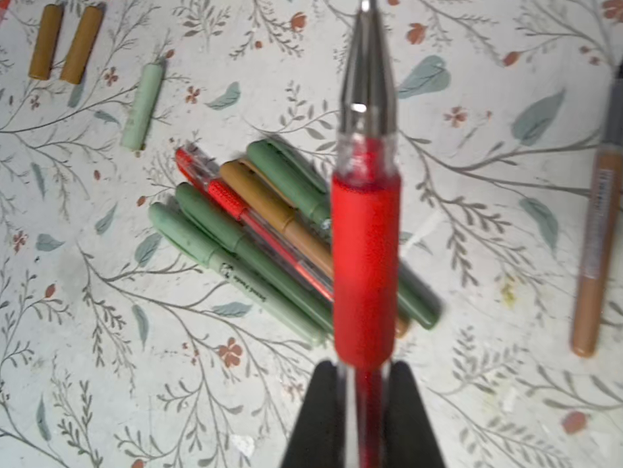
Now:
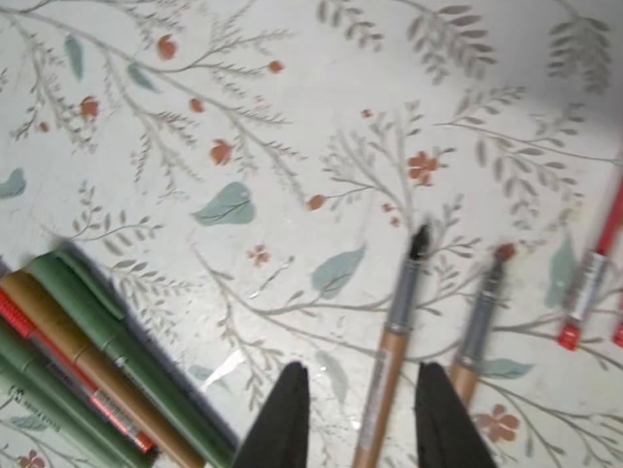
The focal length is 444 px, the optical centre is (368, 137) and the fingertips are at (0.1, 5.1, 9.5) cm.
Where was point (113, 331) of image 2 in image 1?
[318, 199]
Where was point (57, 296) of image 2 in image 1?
[269, 174]
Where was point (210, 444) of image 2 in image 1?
[417, 301]
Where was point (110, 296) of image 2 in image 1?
[313, 174]
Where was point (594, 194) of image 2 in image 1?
out of view
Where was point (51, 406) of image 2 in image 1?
[258, 279]
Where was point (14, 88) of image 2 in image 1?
[235, 19]
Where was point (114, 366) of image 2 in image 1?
[319, 232]
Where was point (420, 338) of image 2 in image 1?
out of view
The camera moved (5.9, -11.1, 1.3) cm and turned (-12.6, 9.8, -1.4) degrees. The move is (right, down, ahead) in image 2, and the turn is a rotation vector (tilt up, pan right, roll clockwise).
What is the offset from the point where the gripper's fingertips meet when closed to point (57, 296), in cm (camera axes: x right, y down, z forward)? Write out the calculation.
Same point in image 1: (269, 174)
Lens distortion: small
Corrected for the turn = (269, 174) rotated by (12.6, -9.8, 1.4) degrees = (184, 71)
Parallax in y = 71 − 296 = -225 px
Pixels from centre = 71 − 137 = -66 px
Depth = (focal length × move down − pixels from centre × move ahead) / parallax = (444 × (-11.1) − (-66) × 1.3) / (-225) = (-4928.4 − (-85.8)) / (-225) = -4842.6 / (-225) = 21.5 cm
Right of the camera ≈ -15.0 cm
Down from the camera ≈ 7.2 cm
From the fingertips = (right, down, depth) − fingertips = (-15.0, 7.2, 21.5) − (0.1, 5.1, 9.5) = (-15.1, 2.1, 12.0) cm
Would the fingertips close on that exact spot? no
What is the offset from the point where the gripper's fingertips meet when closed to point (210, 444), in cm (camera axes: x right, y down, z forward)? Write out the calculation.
Same point in image 1: (417, 301)
Lens distortion: small
Corrected for the turn = (417, 301) rotated by (12.6, -9.8, 1.4) degrees = (337, 196)
Parallax in y = 196 − 444 = -248 px
Pixels from centre = 196 − 137 = 59 px
Depth = (focal length × move down − pixels from centre × move ahead) / parallax = (444 × (-11.1) − 59 × 1.3) / (-248) = (-4928.4 − 76.7) / (-248) = -5005.1 / (-248) = 20.2 cm
Right of the camera ≈ -7.2 cm
Down from the camera ≈ 13.0 cm
From the fingertips = (right, down, depth) − fingertips = (-7.2, 13.0, 20.2) − (0.1, 5.1, 9.5) = (-7.3, 7.9, 10.7) cm
Would the fingertips close on that exact spot? no
